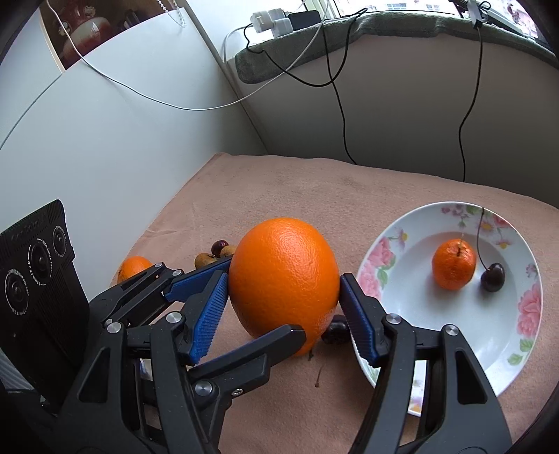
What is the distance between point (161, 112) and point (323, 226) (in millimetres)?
382

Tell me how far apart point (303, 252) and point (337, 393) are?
0.129 metres

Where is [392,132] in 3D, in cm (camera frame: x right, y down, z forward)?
(20.0, -15.8, 32.5)

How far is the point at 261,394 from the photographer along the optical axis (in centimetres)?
14.3

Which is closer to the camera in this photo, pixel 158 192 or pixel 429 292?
pixel 429 292

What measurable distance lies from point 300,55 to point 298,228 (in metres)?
0.353

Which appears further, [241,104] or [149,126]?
[241,104]

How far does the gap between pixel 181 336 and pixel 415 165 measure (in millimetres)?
432

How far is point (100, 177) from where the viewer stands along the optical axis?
283mm

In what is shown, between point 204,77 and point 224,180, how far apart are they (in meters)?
0.266

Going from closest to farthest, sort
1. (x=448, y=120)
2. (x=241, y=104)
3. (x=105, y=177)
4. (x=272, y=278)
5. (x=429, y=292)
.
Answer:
(x=272, y=278), (x=429, y=292), (x=448, y=120), (x=105, y=177), (x=241, y=104)

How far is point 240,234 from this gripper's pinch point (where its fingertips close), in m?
0.165

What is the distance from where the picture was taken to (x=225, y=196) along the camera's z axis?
35.2 cm

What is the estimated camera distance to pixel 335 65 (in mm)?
287

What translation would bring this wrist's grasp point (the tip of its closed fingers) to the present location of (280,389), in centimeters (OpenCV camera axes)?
(-0.2, 10.7, 1.3)

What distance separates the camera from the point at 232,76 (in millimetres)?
426

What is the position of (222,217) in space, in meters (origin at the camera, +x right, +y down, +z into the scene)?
(-0.090, -0.005, 0.320)

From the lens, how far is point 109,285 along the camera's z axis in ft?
1.073

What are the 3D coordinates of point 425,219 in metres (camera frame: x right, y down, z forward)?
(0.128, -0.001, 0.161)

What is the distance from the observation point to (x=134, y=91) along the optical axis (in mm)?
283

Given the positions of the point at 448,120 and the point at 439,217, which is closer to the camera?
the point at 439,217

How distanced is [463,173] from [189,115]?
0.567 metres

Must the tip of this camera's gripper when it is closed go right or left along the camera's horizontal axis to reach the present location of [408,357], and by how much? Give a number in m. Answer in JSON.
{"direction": "right", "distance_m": 0.040}

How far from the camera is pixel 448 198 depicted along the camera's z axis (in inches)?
7.36

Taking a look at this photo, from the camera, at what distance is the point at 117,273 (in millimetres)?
336

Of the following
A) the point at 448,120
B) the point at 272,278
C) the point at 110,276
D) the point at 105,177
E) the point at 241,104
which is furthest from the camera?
the point at 241,104

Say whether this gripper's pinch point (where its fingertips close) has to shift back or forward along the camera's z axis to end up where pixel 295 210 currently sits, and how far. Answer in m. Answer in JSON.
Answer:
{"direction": "forward", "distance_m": 0.140}
